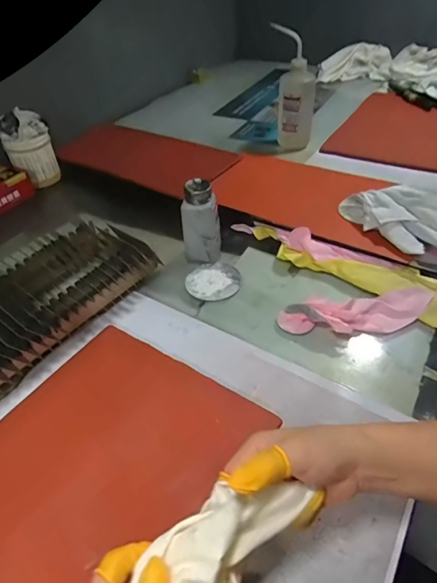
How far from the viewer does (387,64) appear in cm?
120.2

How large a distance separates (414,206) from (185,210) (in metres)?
0.357

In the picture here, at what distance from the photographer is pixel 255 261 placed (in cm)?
64.6

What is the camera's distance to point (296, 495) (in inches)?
10.99

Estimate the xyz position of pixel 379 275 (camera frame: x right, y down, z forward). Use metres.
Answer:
(0.234, -0.024, 0.570)

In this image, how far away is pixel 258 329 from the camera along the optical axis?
1.754ft

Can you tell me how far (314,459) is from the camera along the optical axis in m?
0.273

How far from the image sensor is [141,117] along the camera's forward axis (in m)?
1.315

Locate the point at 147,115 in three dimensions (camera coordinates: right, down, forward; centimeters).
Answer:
(-23.9, -59.0, 131.2)

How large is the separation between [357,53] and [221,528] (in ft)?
4.609

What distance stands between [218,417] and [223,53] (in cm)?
168.0

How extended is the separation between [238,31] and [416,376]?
1611 millimetres

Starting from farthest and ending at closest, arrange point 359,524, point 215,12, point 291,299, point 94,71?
point 215,12 → point 94,71 → point 291,299 → point 359,524

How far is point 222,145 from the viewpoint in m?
1.109

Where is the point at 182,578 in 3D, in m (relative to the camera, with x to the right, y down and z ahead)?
(-0.021, 0.173, 0.236)

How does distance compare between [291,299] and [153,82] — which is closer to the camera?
[291,299]

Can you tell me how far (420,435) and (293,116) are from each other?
2.372 feet

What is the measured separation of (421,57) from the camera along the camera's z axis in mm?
1119

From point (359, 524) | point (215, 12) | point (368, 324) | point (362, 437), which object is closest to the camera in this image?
point (362, 437)

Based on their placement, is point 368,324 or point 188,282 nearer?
point 368,324

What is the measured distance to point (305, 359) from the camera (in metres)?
0.494

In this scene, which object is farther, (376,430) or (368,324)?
(368,324)

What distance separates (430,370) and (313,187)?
1.819 feet
